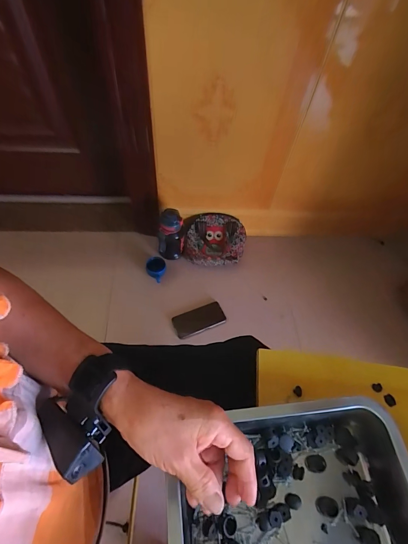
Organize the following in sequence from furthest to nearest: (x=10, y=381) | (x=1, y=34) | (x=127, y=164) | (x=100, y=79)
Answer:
(x=127, y=164) → (x=100, y=79) → (x=1, y=34) → (x=10, y=381)

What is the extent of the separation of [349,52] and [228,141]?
1890 mm

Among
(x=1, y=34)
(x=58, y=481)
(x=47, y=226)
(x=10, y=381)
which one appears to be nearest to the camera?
(x=10, y=381)

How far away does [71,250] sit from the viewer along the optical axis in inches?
42.13

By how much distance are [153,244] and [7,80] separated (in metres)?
0.63

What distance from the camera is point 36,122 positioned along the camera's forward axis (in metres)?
0.95

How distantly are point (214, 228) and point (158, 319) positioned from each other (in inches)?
14.54

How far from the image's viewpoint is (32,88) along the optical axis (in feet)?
2.88

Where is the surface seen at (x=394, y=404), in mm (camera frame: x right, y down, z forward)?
(237, 164, 372)

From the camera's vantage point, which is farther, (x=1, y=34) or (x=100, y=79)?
(x=100, y=79)

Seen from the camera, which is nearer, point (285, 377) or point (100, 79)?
point (285, 377)

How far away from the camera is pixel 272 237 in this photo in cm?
115.3

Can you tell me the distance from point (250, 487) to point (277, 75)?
79.3cm

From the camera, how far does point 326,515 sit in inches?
12.01

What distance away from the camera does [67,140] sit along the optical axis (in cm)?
100.9

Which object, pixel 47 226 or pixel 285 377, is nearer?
pixel 285 377

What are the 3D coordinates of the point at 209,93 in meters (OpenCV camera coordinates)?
(0.012, -0.410, 0.687)

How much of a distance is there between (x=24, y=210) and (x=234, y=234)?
2.778 feet

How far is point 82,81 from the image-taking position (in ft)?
3.27

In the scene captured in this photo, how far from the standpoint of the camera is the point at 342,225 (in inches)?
43.68

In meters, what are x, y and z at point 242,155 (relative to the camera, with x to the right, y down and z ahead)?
(0.114, -0.347, 0.893)

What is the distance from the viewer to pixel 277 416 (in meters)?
0.32

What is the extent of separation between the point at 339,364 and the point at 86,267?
88.0cm
